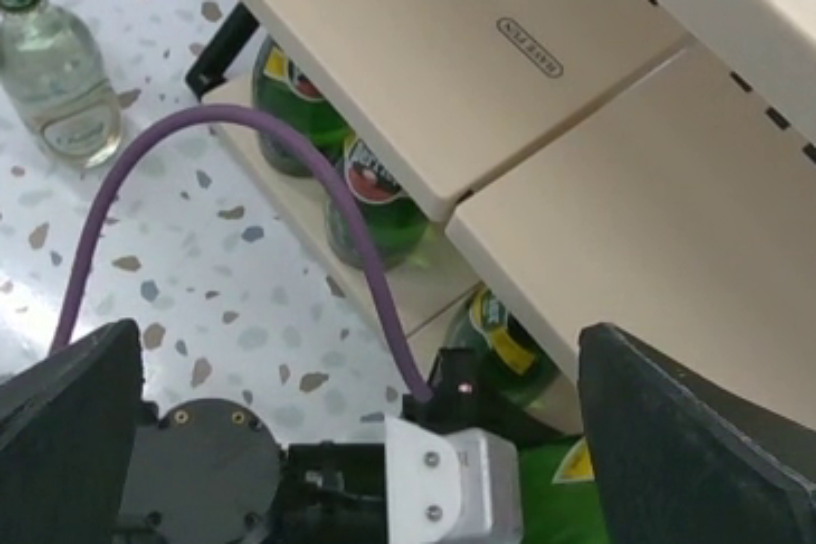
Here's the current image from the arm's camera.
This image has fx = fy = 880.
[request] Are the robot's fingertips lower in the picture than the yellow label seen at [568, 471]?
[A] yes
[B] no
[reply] [B]
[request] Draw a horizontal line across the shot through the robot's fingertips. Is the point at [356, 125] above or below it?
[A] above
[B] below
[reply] [A]
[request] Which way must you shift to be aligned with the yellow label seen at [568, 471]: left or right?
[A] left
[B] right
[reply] [B]
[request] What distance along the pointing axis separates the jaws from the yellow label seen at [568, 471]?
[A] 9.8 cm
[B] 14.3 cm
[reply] [A]
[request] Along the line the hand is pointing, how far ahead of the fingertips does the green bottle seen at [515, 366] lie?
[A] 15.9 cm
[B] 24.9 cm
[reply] [A]
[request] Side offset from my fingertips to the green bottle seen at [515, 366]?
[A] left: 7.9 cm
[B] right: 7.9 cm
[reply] [B]
